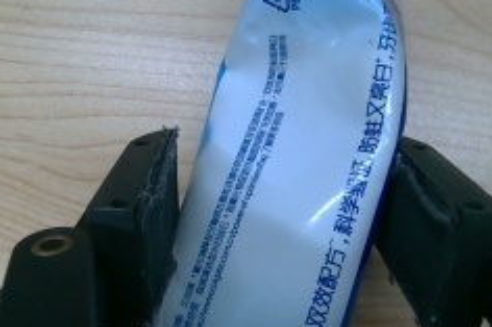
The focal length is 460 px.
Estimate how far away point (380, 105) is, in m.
0.080
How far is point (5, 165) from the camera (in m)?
0.133
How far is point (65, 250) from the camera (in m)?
0.067
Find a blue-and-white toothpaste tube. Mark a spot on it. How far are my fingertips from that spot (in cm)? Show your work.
Where the fingertips would meet: pixel (274, 178), depth: about 11.2 cm
Blue-and-white toothpaste tube: pixel (303, 132), depth: about 8.0 cm
Ahead = object depth - fingertip depth = 8.0 - 11.2 = -3.2 cm
Right of the fingertips: about 0.2 cm
Down from the fingertips: about -1.0 cm
Total distance = sqrt(ahead^2 + right^2 + down^2) = sqrt((-3.2)^2 + 0.2^2 + (-1.0)^2) = 3.4 cm
